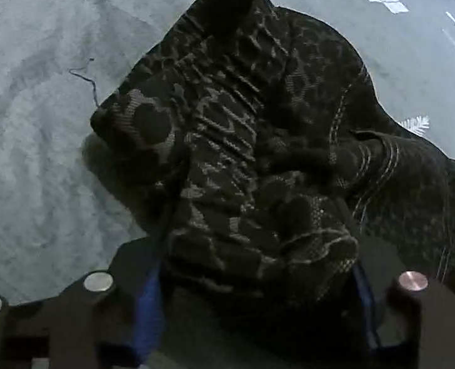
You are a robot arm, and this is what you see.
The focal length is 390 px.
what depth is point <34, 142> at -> 0.118 m
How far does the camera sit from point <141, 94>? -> 0.124 m
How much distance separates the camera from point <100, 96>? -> 0.150 m
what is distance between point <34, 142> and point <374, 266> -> 0.109 m
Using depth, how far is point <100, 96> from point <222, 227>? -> 0.080 m
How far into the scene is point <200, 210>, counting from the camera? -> 0.110 m
